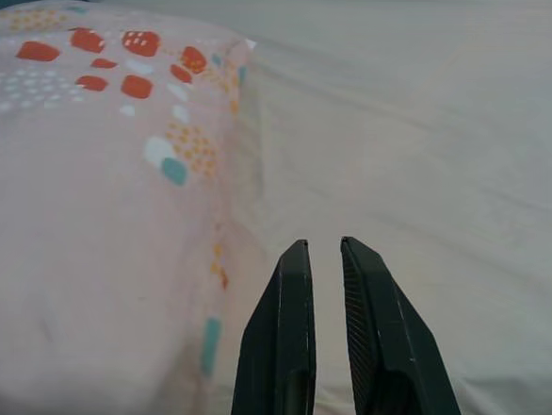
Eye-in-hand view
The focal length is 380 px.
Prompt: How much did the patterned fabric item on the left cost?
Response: Can't tell from the photo

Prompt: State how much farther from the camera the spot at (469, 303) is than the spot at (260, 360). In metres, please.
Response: 0.240 meters.

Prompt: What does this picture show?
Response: Two dark gripper jaws point toward a pale, plain cloth surface, with a soft pink fabric item with colorful spots on the left.

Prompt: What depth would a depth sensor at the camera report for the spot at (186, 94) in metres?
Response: 0.344 meters.

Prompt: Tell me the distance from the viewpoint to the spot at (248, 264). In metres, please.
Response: 0.344 meters.

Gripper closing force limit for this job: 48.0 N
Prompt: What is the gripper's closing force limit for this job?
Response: 48.0 N

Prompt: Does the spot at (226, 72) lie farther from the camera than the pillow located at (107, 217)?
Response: Yes.

